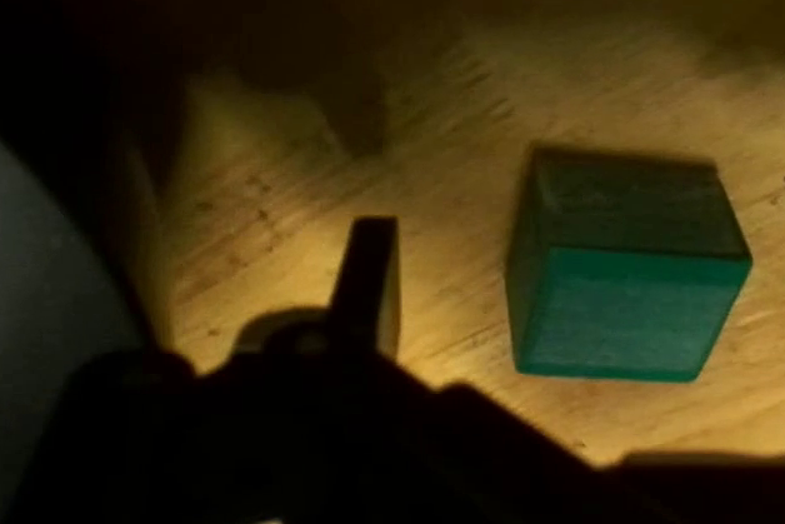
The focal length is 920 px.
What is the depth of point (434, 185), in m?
0.185
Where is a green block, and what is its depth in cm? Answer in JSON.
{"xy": [629, 249], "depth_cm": 16.4}
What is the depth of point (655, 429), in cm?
24.5
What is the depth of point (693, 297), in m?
0.170
